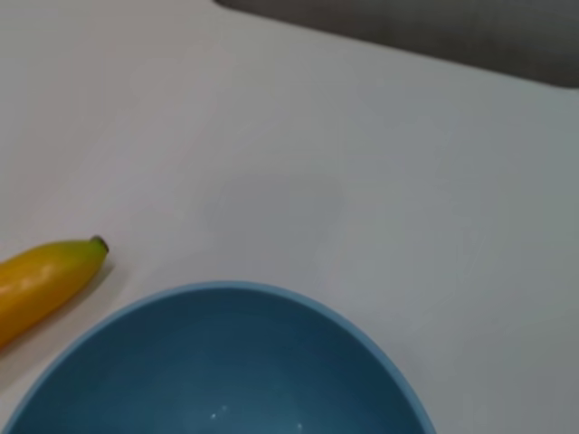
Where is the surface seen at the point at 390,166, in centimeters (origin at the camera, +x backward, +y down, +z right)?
(-39.7, -3.7, 6.9)

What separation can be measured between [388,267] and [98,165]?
0.22 meters

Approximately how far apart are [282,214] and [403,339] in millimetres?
115

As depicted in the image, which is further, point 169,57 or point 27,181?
point 169,57

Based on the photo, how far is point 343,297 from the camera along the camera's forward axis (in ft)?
1.09

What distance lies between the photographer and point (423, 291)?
1.093 feet

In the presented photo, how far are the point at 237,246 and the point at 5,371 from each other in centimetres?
14.8

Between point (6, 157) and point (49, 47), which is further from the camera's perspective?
point (49, 47)

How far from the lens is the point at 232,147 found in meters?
0.41

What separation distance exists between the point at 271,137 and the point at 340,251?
0.379 feet

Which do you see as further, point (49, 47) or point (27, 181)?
point (49, 47)

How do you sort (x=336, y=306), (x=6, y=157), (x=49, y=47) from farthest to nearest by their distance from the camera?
(x=49, y=47) > (x=6, y=157) > (x=336, y=306)

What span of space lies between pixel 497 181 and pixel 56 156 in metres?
0.32

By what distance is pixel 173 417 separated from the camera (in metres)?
0.26

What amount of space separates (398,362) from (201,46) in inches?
12.91

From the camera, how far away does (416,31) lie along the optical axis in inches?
19.43

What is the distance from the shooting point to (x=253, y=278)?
341 millimetres

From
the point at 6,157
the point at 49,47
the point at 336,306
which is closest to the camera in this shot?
the point at 336,306

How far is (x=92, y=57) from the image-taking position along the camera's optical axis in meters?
0.48

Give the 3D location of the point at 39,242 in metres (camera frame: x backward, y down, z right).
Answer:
(-0.357, 0.016, -0.166)

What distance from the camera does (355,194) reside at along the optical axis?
381 millimetres

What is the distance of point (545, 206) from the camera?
372 mm

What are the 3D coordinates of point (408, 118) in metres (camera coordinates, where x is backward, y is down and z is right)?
(-0.428, -0.078, 0.088)
